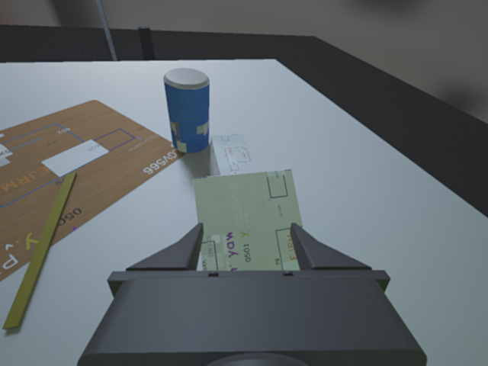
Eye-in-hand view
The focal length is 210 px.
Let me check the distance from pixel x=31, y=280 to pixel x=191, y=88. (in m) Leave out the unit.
0.28
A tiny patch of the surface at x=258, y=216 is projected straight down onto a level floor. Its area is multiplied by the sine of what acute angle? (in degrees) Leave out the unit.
60
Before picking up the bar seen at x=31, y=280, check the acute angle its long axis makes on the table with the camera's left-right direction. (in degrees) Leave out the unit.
76
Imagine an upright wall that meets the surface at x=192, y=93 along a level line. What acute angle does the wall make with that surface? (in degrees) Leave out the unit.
0
